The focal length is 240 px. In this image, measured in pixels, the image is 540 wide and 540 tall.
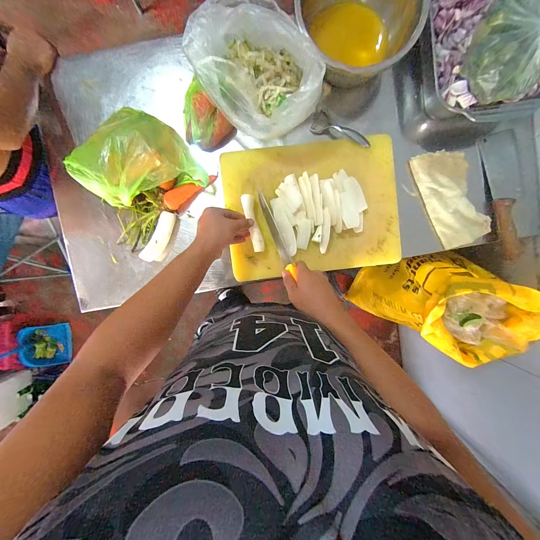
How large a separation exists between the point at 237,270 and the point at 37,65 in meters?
0.640

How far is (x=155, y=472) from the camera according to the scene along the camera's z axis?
138mm

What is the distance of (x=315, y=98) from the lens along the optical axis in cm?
42.7

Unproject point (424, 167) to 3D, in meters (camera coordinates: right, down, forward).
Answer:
(0.361, -0.238, 0.552)

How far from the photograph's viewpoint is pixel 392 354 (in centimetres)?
145.2

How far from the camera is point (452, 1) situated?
1.517 ft

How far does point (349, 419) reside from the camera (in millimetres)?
193

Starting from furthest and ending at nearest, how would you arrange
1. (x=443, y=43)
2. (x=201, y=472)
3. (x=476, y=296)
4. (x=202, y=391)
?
(x=476, y=296), (x=443, y=43), (x=202, y=391), (x=201, y=472)

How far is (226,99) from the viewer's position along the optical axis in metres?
0.474

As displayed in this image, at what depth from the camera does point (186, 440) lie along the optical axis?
156mm

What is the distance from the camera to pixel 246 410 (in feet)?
0.613

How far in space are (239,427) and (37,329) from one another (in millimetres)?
1849

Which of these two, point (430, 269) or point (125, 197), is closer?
point (125, 197)

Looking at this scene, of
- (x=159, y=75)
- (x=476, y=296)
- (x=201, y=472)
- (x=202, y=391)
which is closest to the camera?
(x=201, y=472)

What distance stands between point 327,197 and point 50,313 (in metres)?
1.984

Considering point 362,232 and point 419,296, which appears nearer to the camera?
point 362,232

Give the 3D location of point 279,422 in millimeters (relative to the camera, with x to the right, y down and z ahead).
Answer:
(8, 122, 188)

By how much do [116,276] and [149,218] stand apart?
180 mm

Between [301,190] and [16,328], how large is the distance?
1.901 metres

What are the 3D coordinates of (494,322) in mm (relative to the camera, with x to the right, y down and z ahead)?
(627, 148, 662)

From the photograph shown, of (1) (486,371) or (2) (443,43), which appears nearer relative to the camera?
(2) (443,43)

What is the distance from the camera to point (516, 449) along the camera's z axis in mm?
816

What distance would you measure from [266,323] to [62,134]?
67.3cm
